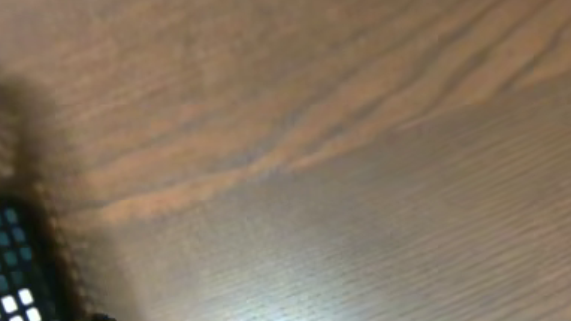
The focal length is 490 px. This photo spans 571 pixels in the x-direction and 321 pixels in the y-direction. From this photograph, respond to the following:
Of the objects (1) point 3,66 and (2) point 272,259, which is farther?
(1) point 3,66

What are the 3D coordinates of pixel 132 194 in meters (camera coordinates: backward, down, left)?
(-0.327, 0.023, 0.098)

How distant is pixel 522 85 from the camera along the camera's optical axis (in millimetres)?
287

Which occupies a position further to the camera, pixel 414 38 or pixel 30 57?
pixel 30 57

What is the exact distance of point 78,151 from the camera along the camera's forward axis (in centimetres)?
33.1

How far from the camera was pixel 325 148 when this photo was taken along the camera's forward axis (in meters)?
0.307

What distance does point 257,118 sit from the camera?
0.313 meters

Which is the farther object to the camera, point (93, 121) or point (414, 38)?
point (93, 121)

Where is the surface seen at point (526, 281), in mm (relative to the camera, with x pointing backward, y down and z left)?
(-289, 76, -153)

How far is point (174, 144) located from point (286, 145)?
7.2 centimetres

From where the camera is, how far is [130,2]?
32.4 centimetres

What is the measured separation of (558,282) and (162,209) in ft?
0.845

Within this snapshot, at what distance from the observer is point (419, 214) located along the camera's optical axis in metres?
0.299

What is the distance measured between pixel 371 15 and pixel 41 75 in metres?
0.216

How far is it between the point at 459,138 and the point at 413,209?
5.3 cm

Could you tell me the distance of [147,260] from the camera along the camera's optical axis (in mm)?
326

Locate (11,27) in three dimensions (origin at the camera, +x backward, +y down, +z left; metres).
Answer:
(-0.336, -0.086, 0.176)

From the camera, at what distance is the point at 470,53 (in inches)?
11.49

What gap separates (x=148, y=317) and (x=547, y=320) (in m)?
0.259

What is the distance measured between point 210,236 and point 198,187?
33mm

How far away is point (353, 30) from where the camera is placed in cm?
30.3
